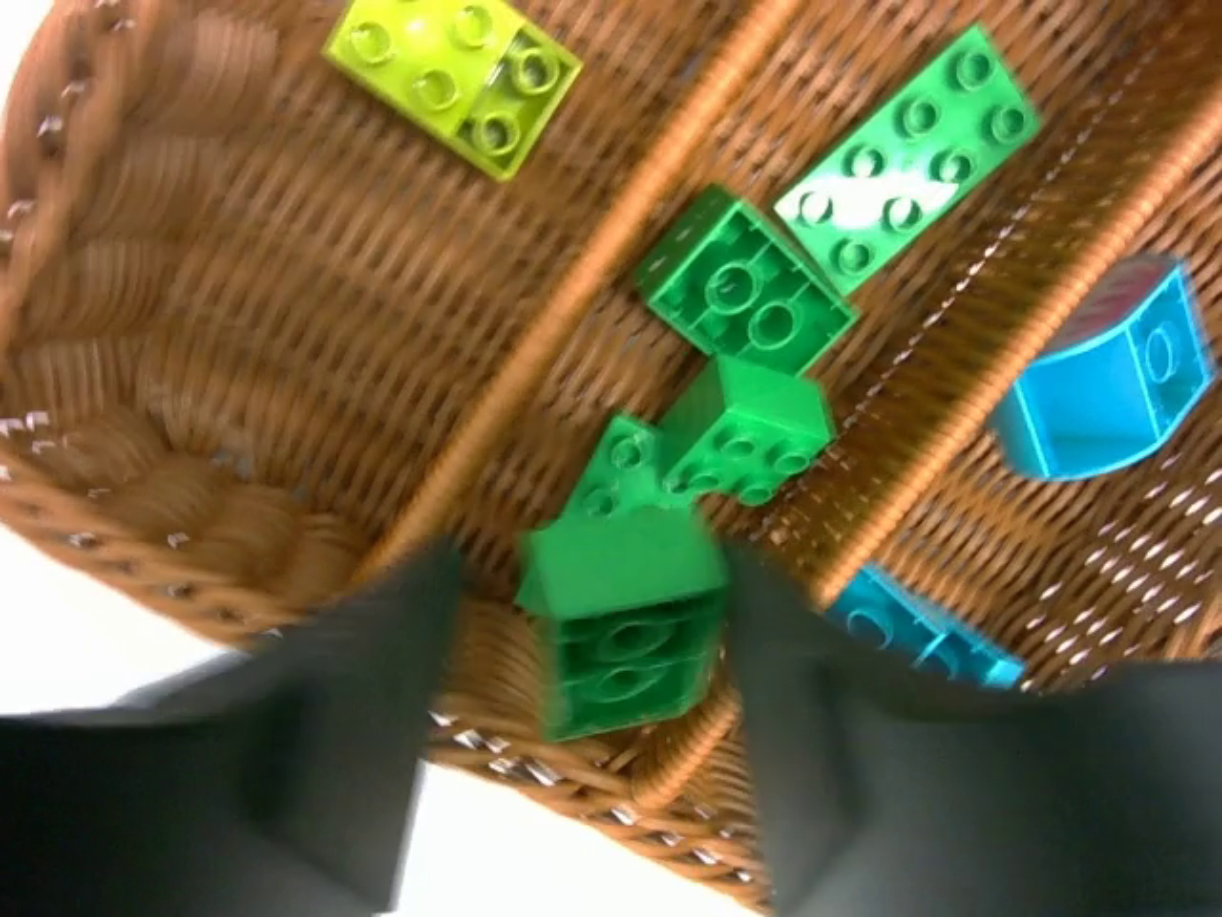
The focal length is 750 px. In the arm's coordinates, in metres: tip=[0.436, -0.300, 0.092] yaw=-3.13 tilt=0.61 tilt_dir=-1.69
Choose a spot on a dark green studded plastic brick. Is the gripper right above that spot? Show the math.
Dark green studded plastic brick: at (957, 123)
Spot straight below the gripper: (584, 552)
Error right in the picture ≈ 0.097 m
Error up in the picture ≈ 0.089 m
Picture right, in the arm's axes = (cos(yaw), sin(yaw)) = (cos(-3.13), sin(-3.13)) = (-1.000, -0.012)
Picture up, in the arm's axes = (-sin(yaw), cos(yaw)) = (0.012, -1.000)
Move = error right × picture right + error up × picture up = 0.097 × (-1.000, -0.012) + 0.089 × (0.012, -1.000) = (-0.096, -0.090) m
Goal = tip + move = (0.436, -0.300) + (-0.096, -0.090) = (0.340, -0.390) m
Distance to move = √((-0.096)² + (-0.090)²) = 0.132 m
Lined up (within 0.02 m)? 0.132 ≥ 0.02, so no
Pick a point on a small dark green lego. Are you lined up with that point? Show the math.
Small dark green lego: at (722, 277)
Spot straight below the gripper: (584, 552)
Error right in the picture ≈ 0.038 m
Error up in the picture ≈ 0.052 m
Picture right, in the arm's axes = (cos(yaw), sin(yaw)) = (cos(-3.13), sin(-3.13)) = (-1.000, -0.012)
Picture up, in the arm's axes = (-sin(yaw), cos(yaw)) = (0.012, -1.000)
Move = error right × picture right + error up × picture up = 0.038 × (-1.000, -0.012) + 0.052 × (0.012, -1.000) = (-0.037, -0.052) m
Goal = tip + move = (0.436, -0.300) + (-0.037, -0.052) = (0.399, -0.352) m
Distance to move = √((-0.037)² + (-0.052)²) = 0.064 m
Lined up (within 0.02 m)? 0.064 ≥ 0.02, so no
